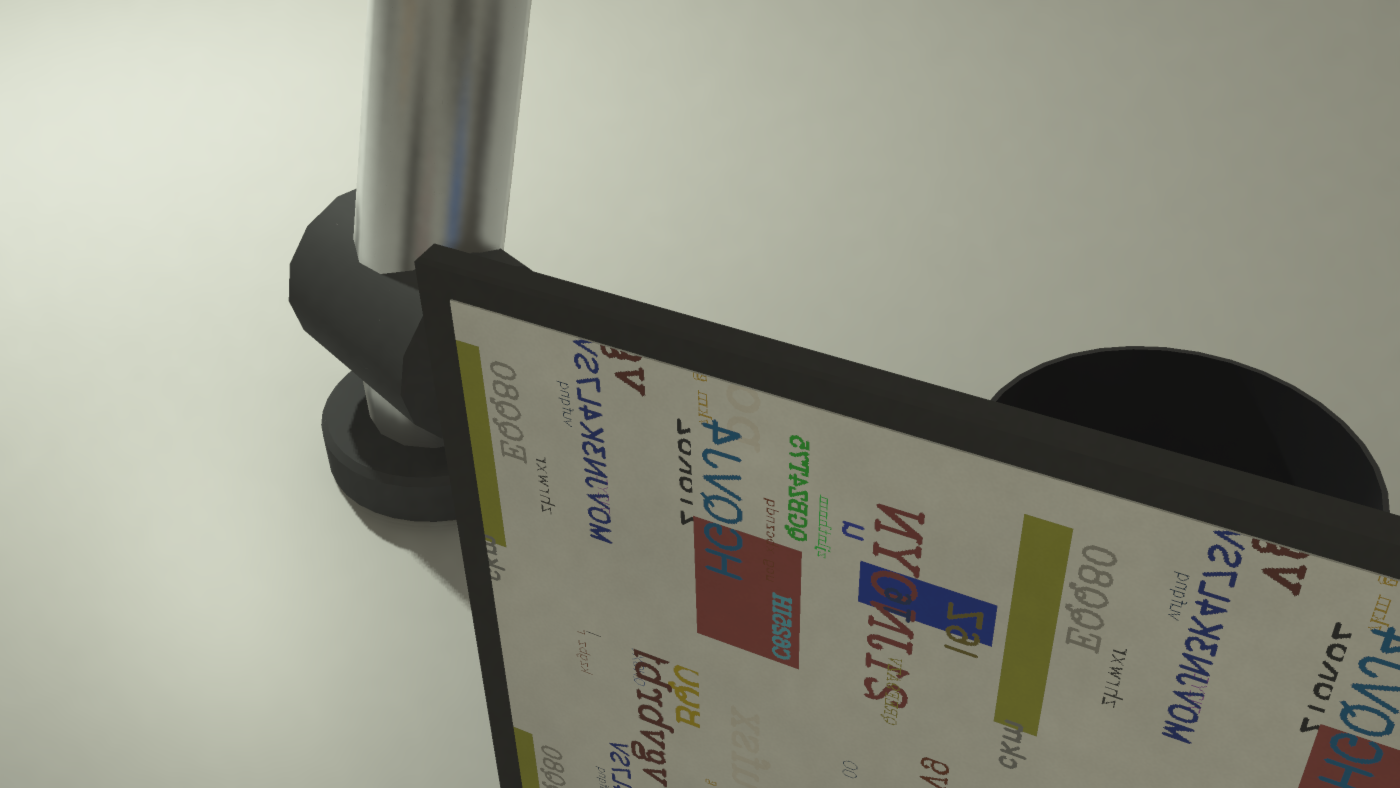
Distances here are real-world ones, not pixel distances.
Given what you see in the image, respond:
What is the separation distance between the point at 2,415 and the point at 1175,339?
2.489 feet

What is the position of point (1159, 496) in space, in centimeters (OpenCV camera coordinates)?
(8.9, 2.0, 31.0)

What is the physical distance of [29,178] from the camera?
123.9 cm

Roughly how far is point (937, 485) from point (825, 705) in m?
0.09

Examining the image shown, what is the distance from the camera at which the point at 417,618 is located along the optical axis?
34.43 inches

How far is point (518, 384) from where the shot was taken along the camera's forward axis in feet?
1.24

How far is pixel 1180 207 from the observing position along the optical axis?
1.17 m

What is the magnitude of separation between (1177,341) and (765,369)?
0.77 m

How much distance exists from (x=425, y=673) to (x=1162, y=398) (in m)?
0.42

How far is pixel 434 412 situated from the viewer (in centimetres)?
87.9

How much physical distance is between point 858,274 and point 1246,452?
329 mm

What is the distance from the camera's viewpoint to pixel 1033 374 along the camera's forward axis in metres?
0.85

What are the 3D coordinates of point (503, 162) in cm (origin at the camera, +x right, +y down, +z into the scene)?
(-10.5, -12.4, 85.5)

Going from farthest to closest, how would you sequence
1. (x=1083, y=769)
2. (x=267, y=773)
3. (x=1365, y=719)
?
1. (x=267, y=773)
2. (x=1083, y=769)
3. (x=1365, y=719)

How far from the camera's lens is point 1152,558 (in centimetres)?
31.9

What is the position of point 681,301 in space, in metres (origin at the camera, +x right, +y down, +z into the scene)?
(-0.013, -0.063, 1.096)

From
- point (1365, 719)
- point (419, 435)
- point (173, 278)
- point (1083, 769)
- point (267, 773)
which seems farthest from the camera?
point (173, 278)

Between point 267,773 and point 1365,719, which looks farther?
point 267,773

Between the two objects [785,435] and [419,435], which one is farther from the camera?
[419,435]

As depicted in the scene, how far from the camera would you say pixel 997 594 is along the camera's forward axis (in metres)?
0.34

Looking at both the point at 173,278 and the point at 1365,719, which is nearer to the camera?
the point at 1365,719

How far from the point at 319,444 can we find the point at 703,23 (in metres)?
0.61

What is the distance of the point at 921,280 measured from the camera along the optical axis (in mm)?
1109
